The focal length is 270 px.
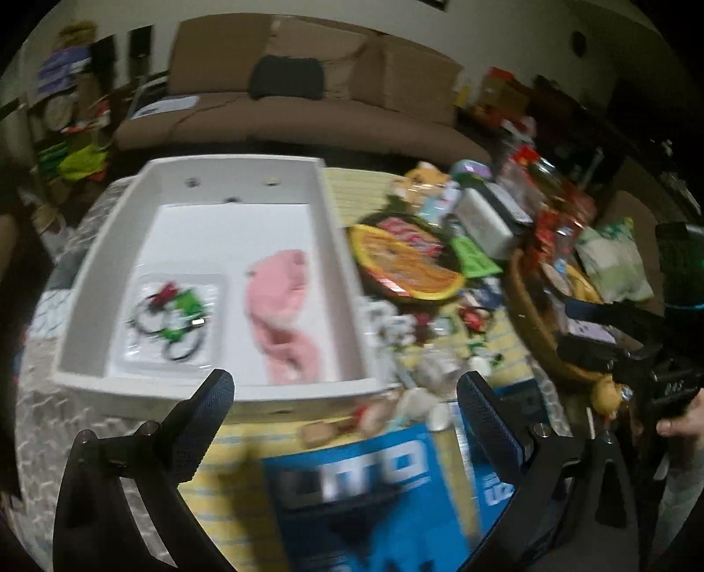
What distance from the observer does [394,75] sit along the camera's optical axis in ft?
3.90

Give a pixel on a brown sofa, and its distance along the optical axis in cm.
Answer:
[308,110], 96.3 cm

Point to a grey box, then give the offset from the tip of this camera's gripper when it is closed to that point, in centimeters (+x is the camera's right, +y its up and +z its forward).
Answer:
[484,220], offset (30.5, 19.1, 39.3)

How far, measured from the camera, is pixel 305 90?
106.0 centimetres

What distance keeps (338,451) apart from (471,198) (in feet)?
1.89

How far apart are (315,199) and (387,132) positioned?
0.86 metres

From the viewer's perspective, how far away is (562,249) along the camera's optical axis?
0.45m

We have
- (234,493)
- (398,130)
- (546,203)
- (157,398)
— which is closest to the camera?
(157,398)

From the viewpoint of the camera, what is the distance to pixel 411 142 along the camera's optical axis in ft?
3.57

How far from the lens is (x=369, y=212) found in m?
0.54

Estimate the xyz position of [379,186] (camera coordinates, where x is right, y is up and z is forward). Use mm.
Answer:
(83, 259, 625)

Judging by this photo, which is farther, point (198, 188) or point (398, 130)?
point (398, 130)

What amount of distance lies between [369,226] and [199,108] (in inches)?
40.77

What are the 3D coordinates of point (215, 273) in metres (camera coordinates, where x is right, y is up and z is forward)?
(-0.188, 0.028, 0.362)

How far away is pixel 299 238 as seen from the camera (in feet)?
1.46

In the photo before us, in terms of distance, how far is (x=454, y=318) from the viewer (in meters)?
0.42

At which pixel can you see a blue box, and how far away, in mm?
(365,493), 189 mm

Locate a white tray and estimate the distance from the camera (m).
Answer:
(339, 247), 0.309 m

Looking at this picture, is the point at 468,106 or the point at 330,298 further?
the point at 468,106

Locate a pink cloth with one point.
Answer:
(282, 317)

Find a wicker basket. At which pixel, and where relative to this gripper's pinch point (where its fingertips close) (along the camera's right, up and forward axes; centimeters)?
(528,308), offset (30.9, 0.7, 25.0)

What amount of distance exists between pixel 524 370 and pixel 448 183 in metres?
0.41

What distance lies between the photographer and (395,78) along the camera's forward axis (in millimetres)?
1197
